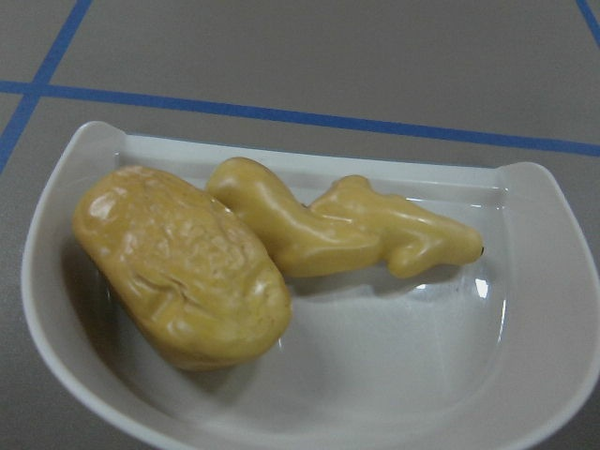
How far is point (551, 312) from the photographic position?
0.194m

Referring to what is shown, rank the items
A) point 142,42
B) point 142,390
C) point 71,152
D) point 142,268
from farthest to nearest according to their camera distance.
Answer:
point 142,42
point 71,152
point 142,390
point 142,268

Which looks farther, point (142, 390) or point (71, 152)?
point (71, 152)

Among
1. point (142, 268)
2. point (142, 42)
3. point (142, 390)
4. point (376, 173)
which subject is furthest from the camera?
point (142, 42)

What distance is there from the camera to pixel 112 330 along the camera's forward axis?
189mm

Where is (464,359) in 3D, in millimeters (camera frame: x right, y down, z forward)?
(74, 60, 198)

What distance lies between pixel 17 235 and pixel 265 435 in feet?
0.494

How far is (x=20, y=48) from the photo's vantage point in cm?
27.7

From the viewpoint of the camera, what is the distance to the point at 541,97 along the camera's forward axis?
29.8 cm

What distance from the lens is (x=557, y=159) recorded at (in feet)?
0.884

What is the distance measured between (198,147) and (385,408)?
165mm

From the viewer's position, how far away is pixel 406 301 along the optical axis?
0.689 feet

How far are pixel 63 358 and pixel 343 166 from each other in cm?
16.5

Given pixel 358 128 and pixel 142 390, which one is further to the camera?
pixel 358 128

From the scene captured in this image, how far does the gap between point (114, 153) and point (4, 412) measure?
0.131 m

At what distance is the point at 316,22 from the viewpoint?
0.318 meters

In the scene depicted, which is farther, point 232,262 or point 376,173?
point 376,173

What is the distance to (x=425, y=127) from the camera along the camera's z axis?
0.273 m

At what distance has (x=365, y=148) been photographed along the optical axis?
0.260 metres

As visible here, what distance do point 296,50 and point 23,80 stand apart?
0.566ft

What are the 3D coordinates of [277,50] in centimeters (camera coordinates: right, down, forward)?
(-1.6, -12.2, 29.9)

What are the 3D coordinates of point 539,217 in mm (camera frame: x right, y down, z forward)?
(123, -5, 225)

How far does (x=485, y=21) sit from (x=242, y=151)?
0.233m
